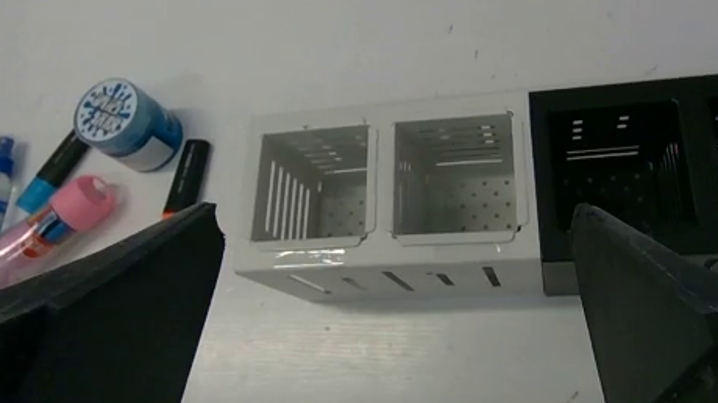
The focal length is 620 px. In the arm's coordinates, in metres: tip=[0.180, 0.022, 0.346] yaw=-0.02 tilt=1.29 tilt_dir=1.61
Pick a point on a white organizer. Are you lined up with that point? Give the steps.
White organizer: pixel (384, 200)
Spot straight below the gripper: (513, 347)
Offset right in the image ~ -0.061 m
Offset up in the image ~ 0.074 m
Image right, in the arm's axes = (cos(yaw), sin(yaw)) = (cos(-0.02), sin(-0.02)) = (1.000, -0.020)
Image up, in the arm's axes = (-sin(yaw), cos(yaw)) = (0.020, 1.000)
Move = offset right * image right + offset up * image up = -0.061 * (1.000, -0.020) + 0.074 * (0.020, 1.000) = (-0.060, 0.075) m
Target = tip + move = (0.180, 0.022) + (-0.060, 0.075) = (0.120, 0.097) m
Length of the move = sqrt((-0.060)**2 + 0.075**2) = 0.096 m
Lined up (within 0.02 m)? 0.096 >= 0.02, so no
